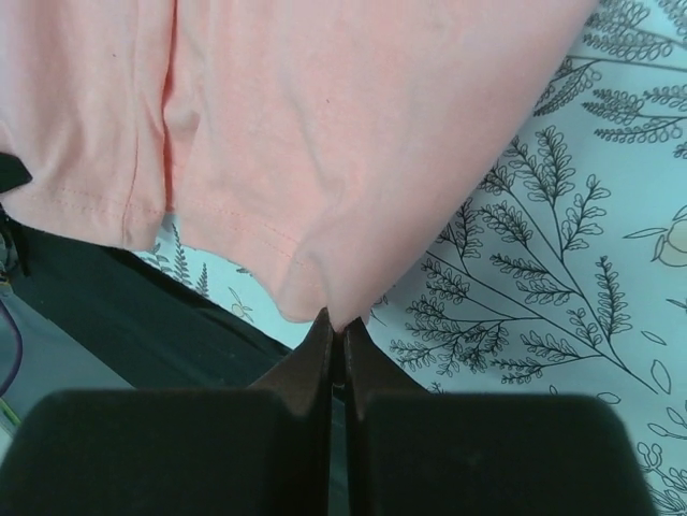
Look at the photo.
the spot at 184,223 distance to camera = 7.5 in.
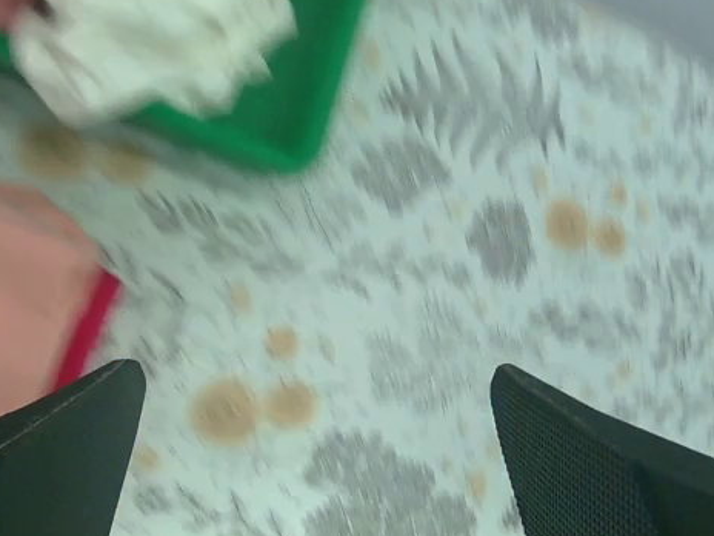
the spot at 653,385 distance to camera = 18.7 in.
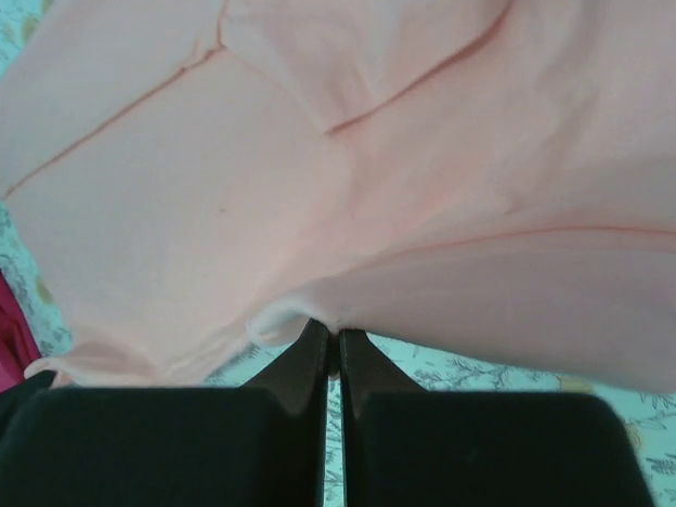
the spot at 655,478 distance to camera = 9.4 in.
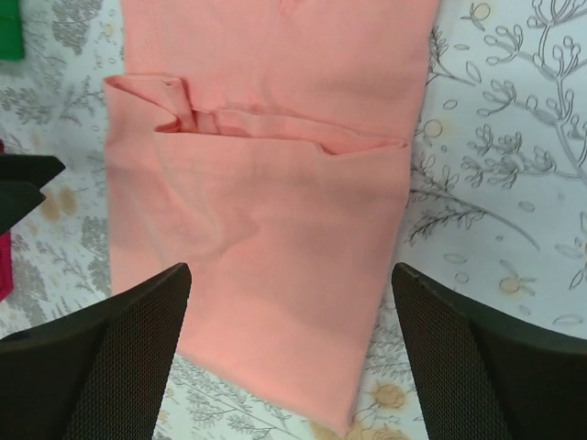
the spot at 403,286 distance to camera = 5.3 in.
